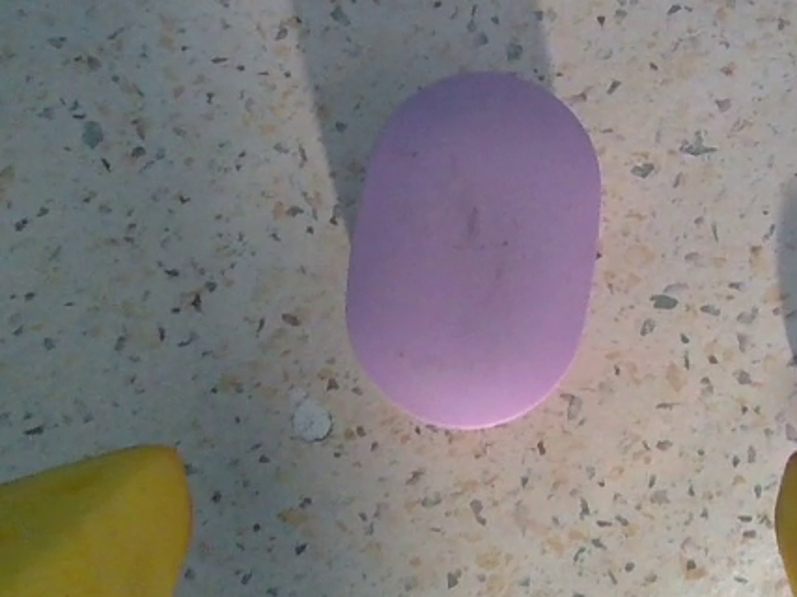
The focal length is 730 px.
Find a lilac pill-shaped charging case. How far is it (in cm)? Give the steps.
Location: (476, 224)
Edges: (445, 427), (501, 73)
Apparent size = √((501 − 445)² + (427 − 73)²) = 358 px
Real size ≈ 5.9 cm
Distance = focal length × real size ÷ apparent size = 730 × 5.9 ÷ 358 = 12.0 cm
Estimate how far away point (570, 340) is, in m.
0.12
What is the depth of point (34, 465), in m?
0.14
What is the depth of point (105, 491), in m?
0.08
